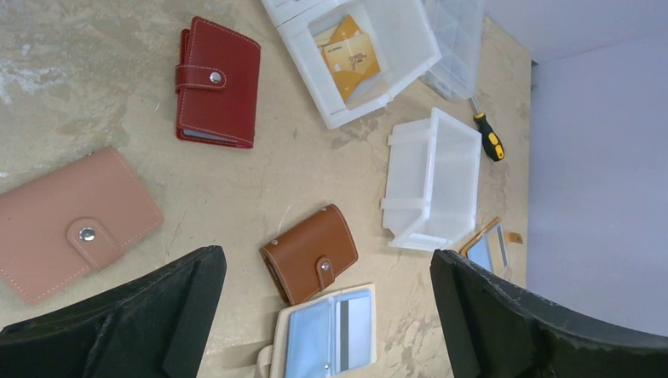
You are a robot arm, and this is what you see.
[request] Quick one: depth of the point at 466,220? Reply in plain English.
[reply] 51.4 centimeters from the camera.
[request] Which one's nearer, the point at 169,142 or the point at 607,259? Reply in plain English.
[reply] It looks like the point at 169,142 is nearer.
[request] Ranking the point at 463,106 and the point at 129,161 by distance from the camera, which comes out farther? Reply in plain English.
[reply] The point at 463,106 is deeper.
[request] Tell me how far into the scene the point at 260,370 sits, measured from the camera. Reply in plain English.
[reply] About 38.3 centimeters from the camera.
